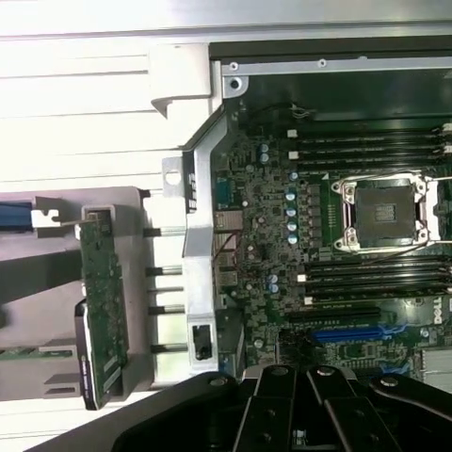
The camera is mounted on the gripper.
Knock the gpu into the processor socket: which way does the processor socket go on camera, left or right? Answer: Right.
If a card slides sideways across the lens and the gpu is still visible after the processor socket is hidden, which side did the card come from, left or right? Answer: Right.
